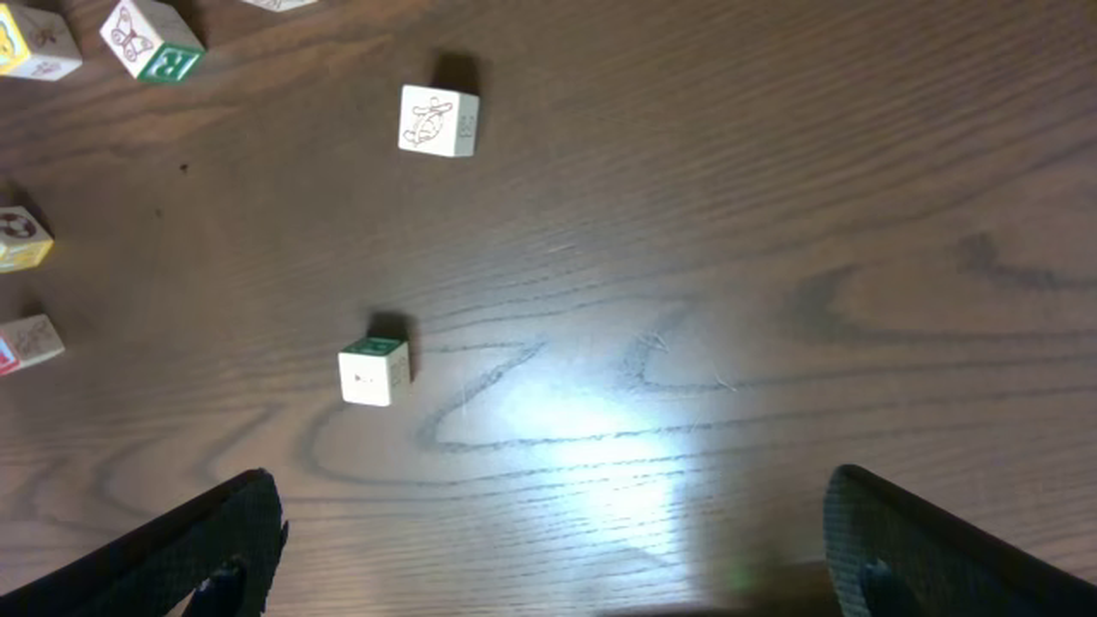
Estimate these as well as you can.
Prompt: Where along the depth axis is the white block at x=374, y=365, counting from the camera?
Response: Roughly 31.2 centimeters.

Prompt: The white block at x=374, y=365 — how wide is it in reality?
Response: I'd put it at 3.9 centimeters.

